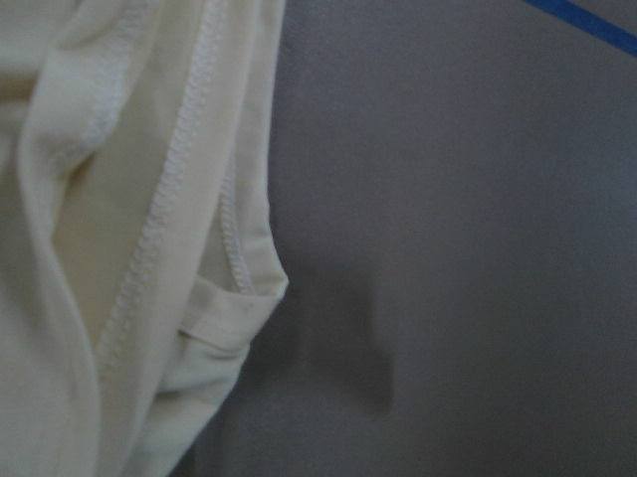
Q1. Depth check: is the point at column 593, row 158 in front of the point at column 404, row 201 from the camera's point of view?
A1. no

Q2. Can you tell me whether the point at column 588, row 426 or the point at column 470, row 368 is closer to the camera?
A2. the point at column 470, row 368

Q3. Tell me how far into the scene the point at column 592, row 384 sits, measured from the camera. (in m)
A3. 0.232 m

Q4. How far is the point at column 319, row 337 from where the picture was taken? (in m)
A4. 0.170 m

